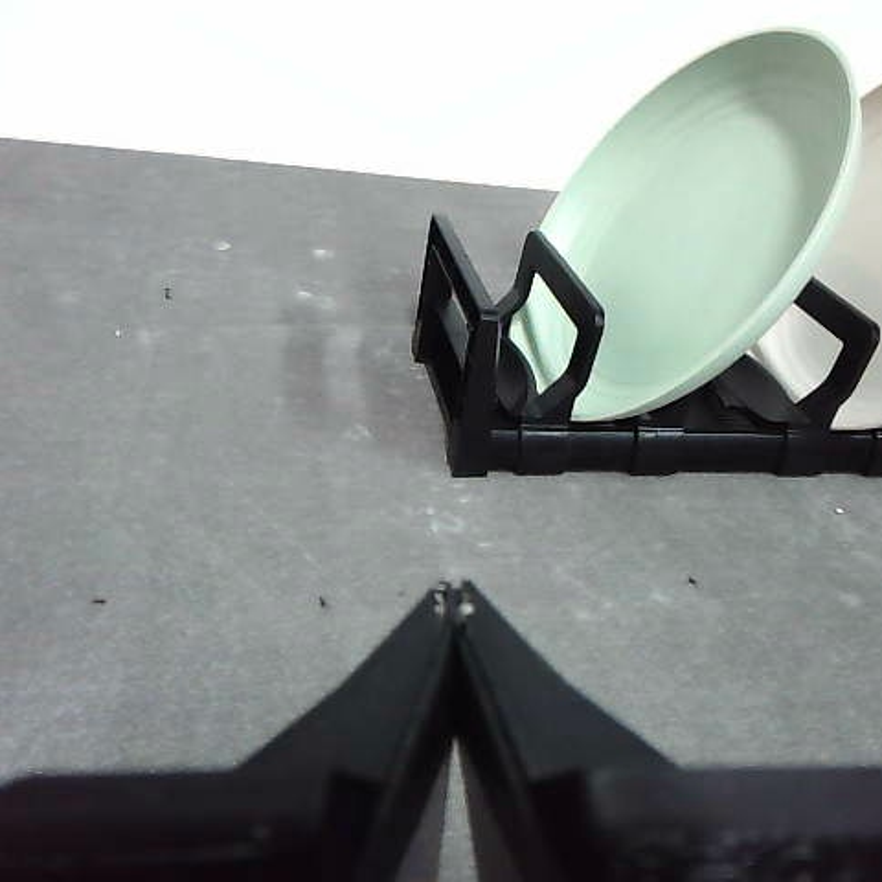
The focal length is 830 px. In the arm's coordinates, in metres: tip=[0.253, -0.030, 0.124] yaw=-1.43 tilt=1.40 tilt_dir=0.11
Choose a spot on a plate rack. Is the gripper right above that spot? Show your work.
Plate rack: at (658, 445)
Spot straight below the gripper: below the image
Gap right in the image ≈ 0.111 m
Gap up in the image ≈ 0.233 m
Image right, in the arm's axes = (cos(yaw), sin(yaw)) = (cos(-1.43), sin(-1.43)) = (0.140, -0.990)
Image up, in the arm's axes = (-sin(yaw), cos(yaw)) = (0.990, 0.140)
Move = gap right * image right + gap up * image up = 0.111 * (0.140, -0.990) + 0.233 * (0.990, 0.140) = (0.246, -0.077) m
Goal = tip + move = (0.253, -0.030) + (0.246, -0.077) = (0.499, -0.107) m
Distance to move = sqrt(0.246^2 + (-0.077)^2) = 0.258 m
Lined up (within 0.02 m)? 0.258 >= 0.02, so no
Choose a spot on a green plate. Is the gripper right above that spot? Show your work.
Green plate: at (704, 217)
Spot straight below the gripper: below the image
Gap right in the image ≈ 0.122 m
Gap up in the image ≈ 0.298 m
Image right, in the arm's axes = (cos(yaw), sin(yaw)) = (cos(-1.43), sin(-1.43)) = (0.140, -0.990)
Image up, in the arm's axes = (-sin(yaw), cos(yaw)) = (0.990, 0.140)
Move = gap right * image right + gap up * image up = 0.122 * (0.140, -0.990) + 0.298 * (0.990, 0.140) = (0.312, -0.079) m
Goal = tip + move = (0.253, -0.030) + (0.312, -0.079) = (0.565, -0.109) m
Distance to move = sqrt(0.312^2 + (-0.079)^2) = 0.322 m
Lined up (within 0.02 m)? 0.322 >= 0.02, so no
